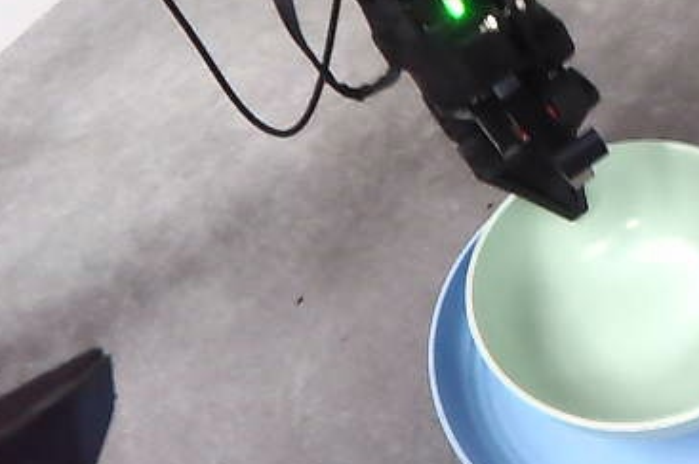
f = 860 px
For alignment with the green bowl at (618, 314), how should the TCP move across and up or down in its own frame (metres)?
It's 0.089 m right and 0.139 m down.
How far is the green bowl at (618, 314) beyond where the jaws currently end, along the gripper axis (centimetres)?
Close to 24.8 cm.
